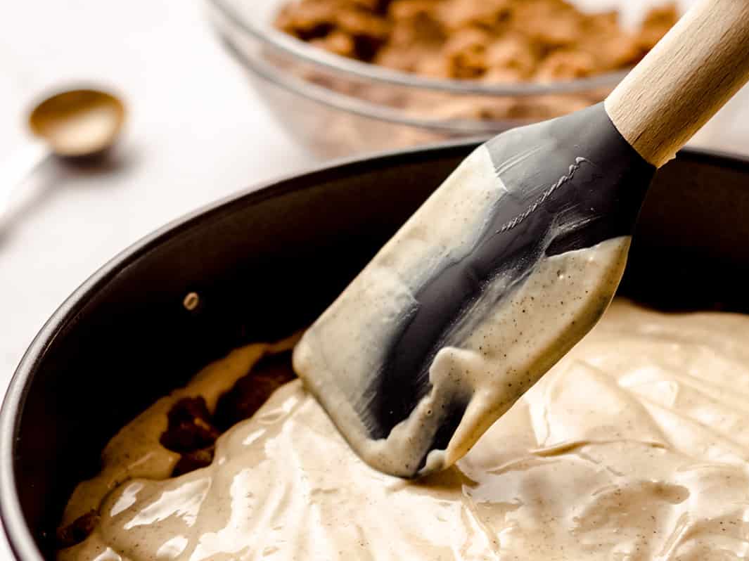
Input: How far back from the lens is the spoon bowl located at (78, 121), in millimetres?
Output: Maybe 674 mm.
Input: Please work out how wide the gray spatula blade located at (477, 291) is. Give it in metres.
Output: I'd put it at 0.05 m.
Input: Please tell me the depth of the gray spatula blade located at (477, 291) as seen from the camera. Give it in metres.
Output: Looks like 0.49 m.
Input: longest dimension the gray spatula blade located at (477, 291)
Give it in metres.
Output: I make the gray spatula blade located at (477, 291) about 0.10 m.
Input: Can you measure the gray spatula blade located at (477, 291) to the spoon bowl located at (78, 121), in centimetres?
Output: My estimate is 23 cm.
